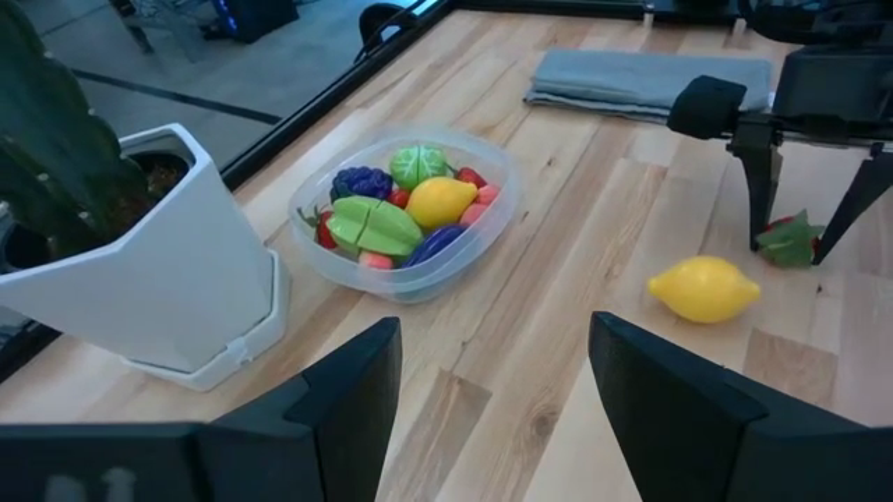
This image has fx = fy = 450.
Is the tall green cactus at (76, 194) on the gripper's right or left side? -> Left
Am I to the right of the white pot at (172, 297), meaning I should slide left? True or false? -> True
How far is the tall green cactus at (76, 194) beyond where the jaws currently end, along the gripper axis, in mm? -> 139 mm
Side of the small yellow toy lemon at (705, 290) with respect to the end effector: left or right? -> Right
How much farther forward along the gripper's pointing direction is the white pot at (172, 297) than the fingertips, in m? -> 0.145 m
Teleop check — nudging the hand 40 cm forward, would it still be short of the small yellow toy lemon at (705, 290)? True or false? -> False
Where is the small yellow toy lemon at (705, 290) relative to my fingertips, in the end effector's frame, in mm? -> 150 mm right, then 62 mm down, then 163 mm forward
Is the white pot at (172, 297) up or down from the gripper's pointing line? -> Down
